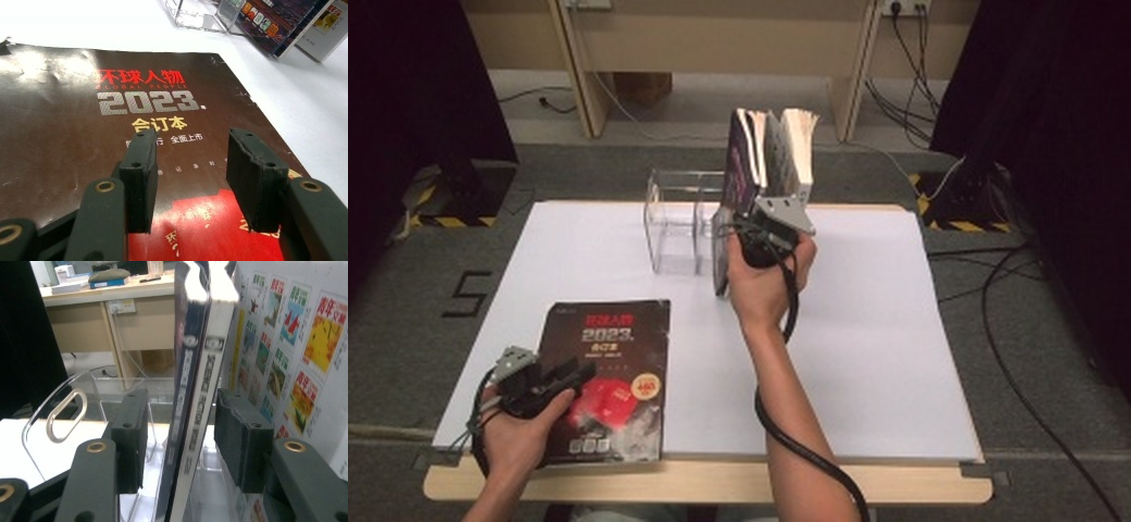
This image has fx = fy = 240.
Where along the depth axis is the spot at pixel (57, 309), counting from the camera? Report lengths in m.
1.563
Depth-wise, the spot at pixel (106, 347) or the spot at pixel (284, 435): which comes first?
spot at pixel (284, 435)
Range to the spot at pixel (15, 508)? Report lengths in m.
0.046
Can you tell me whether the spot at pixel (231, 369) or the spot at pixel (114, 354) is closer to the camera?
spot at pixel (231, 369)
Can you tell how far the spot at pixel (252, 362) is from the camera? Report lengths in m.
0.197
